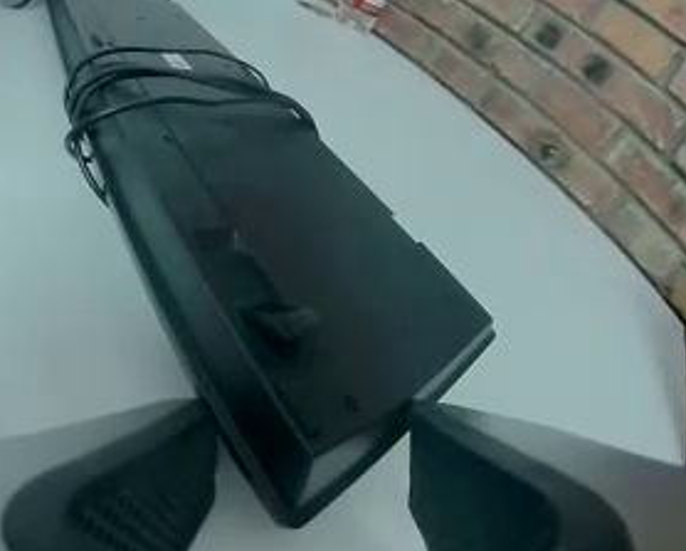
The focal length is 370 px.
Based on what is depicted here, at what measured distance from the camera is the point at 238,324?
10.4 cm

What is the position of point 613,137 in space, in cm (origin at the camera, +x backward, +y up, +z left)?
(-39.4, 16.1, -34.0)

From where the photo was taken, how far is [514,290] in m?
0.245

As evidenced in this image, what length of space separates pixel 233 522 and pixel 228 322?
0.061 m

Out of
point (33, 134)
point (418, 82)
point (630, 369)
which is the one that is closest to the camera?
point (33, 134)

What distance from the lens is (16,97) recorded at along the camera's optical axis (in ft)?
0.478

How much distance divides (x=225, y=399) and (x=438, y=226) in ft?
0.617

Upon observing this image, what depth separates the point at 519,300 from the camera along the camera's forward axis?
0.240 m

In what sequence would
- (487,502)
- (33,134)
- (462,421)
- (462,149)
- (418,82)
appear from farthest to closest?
(418,82) → (462,149) → (33,134) → (462,421) → (487,502)

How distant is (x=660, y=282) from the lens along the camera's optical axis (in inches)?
15.94

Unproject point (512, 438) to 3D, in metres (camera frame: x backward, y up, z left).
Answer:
(-0.085, -0.040, -0.041)

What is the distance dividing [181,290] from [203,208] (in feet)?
0.094

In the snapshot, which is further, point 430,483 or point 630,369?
point 630,369

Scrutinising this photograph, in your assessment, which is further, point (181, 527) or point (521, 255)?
point (521, 255)

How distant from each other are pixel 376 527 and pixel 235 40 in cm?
37.9

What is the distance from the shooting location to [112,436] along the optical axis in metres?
0.078

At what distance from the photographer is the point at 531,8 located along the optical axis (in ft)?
1.307

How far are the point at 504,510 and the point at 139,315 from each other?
0.405 ft

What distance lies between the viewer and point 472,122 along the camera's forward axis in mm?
460

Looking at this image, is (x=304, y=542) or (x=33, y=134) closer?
(x=304, y=542)

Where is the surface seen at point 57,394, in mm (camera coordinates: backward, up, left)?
(-96, -39, 86)

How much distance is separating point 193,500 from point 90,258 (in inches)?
3.68

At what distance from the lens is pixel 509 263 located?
0.264m
